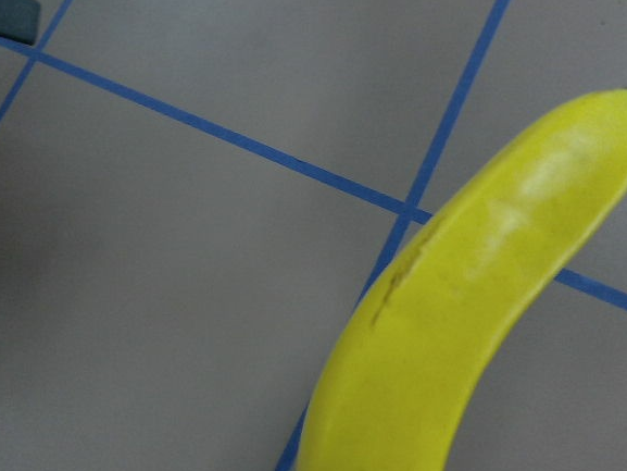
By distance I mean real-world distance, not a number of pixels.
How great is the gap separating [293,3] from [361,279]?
0.817 ft

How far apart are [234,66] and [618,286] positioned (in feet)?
1.118

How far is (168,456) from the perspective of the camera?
0.372 metres

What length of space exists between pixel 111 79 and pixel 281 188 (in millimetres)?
207

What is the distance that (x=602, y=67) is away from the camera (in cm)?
35.5

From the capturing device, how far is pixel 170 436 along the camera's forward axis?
37.5 centimetres

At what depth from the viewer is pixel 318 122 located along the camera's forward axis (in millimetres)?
403

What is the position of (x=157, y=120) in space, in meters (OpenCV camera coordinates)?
(-0.138, -0.102, 0.444)

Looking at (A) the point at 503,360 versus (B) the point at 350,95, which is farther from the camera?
(B) the point at 350,95

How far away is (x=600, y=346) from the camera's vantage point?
1.040 ft

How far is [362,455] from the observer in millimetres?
111

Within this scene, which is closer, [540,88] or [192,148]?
[540,88]

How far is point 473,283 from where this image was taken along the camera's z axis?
0.366 ft

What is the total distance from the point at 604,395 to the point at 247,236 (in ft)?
0.878

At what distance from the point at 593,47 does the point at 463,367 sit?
34.4 cm

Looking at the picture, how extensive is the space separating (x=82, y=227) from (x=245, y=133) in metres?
0.165

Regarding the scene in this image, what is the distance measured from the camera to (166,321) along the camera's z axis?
0.397m

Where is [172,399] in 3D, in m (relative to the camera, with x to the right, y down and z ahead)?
(-0.107, 0.124, 0.381)

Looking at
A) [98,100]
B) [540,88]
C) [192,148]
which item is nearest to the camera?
[540,88]

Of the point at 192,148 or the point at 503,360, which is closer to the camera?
the point at 503,360

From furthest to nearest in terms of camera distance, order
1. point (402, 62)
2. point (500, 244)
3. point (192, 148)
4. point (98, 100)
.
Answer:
point (98, 100), point (192, 148), point (402, 62), point (500, 244)

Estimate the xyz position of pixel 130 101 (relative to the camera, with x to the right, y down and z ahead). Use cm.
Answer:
(-16.6, -12.1, 45.5)

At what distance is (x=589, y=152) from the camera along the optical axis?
117mm
